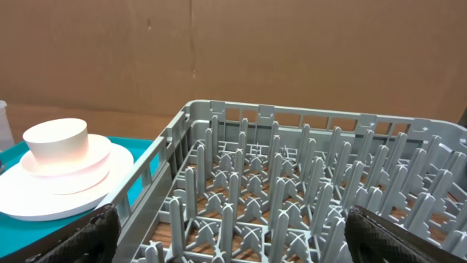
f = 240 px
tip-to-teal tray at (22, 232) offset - 260 mm to the left; 165 mm down; 139 mm forward
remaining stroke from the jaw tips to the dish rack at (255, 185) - 224 mm
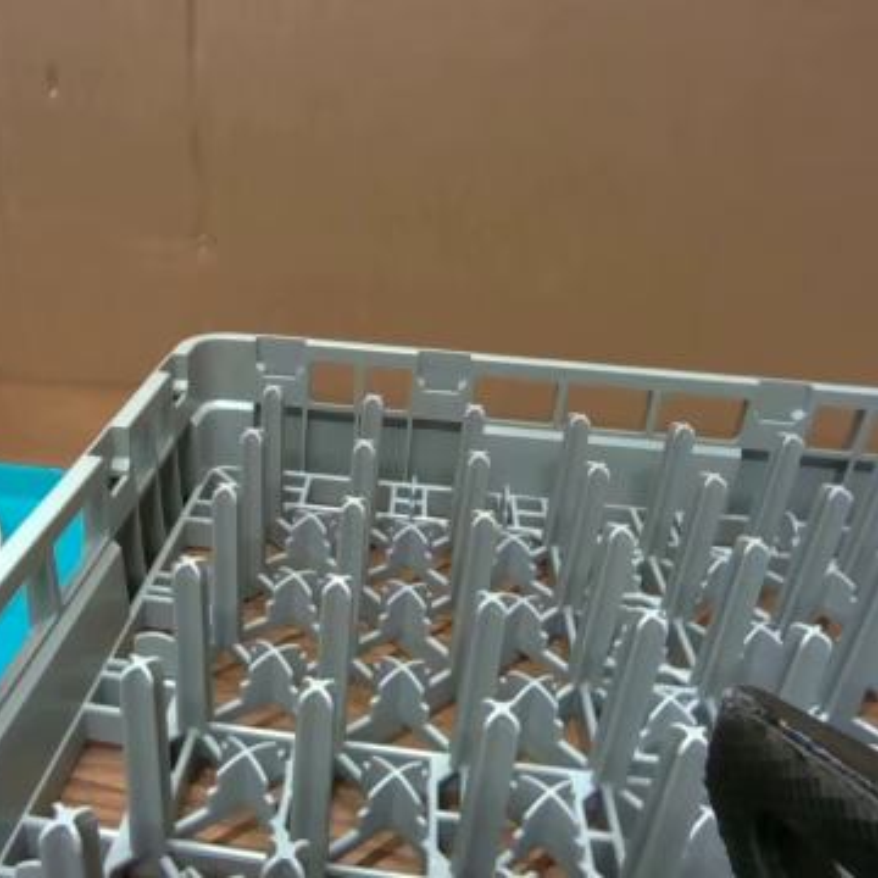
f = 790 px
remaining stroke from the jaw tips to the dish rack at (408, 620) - 224 mm
